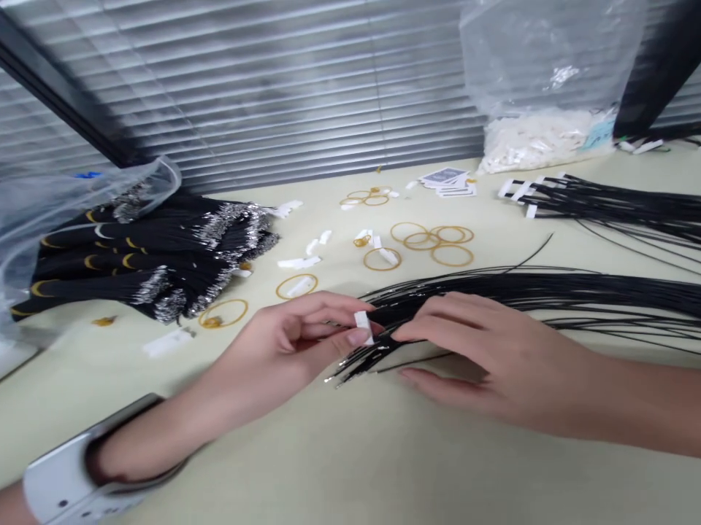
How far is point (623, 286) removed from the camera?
0.171 meters

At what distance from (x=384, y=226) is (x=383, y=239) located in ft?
0.110

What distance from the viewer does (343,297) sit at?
16.1 cm

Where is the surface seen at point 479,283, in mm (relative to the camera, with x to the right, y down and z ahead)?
(120, 26, 202)

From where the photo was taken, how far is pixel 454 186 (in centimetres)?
36.7

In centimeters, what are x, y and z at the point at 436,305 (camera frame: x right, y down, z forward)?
(5.5, 3.6, 14.1)

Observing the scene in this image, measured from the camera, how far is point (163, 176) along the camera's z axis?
0.357 meters

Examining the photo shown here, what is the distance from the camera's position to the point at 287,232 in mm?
349

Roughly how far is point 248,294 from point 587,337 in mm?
297

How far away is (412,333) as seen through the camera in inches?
5.29

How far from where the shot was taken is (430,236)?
27.7 cm

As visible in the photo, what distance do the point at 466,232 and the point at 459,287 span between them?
11.0cm

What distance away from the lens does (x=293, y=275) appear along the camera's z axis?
0.267 m

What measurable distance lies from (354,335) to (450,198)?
31.6 cm

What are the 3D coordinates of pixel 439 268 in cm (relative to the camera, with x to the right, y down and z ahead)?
(9.4, 0.9, 23.2)

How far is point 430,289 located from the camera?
210 mm
